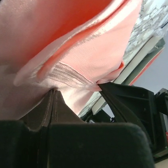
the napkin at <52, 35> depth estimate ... 88 millimeters
